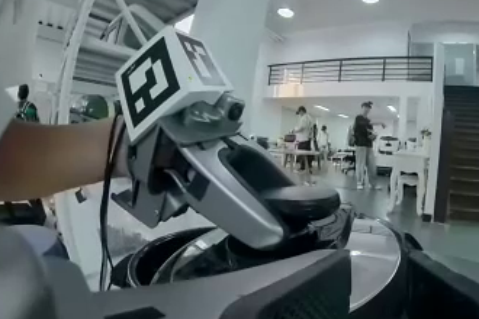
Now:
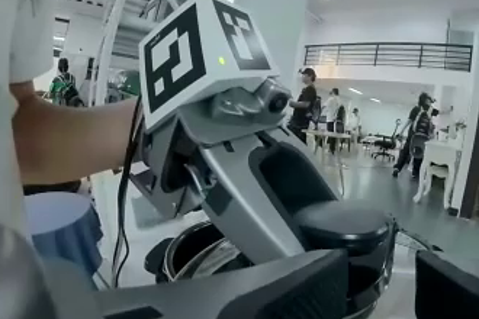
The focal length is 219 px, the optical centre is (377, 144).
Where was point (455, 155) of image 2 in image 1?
[423, 163]
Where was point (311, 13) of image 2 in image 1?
[272, 32]
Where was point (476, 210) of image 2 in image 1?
[449, 214]
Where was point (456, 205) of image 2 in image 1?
[429, 210]
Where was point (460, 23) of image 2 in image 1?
[420, 36]
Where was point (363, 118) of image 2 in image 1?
[332, 135]
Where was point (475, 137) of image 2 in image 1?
[440, 143]
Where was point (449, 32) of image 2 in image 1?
[409, 45]
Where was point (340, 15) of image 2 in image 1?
[302, 33]
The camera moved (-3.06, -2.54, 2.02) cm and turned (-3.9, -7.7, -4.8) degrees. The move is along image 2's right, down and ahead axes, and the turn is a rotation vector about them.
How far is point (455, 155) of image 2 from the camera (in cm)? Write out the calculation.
In image 1: (423, 163)
Lens distortion: small
Without the rotation = (423, 163) rotated by (3.9, 7.7, 4.8) degrees = (453, 154)
Parallax in x = 453 - 455 = -2 px, too small to triangulate
Depth by eye ≈ 252.2 cm
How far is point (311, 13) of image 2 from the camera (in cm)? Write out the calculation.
In image 1: (272, 32)
Lens distortion: too large to triangulate
Depth by eye ≈ 730.5 cm
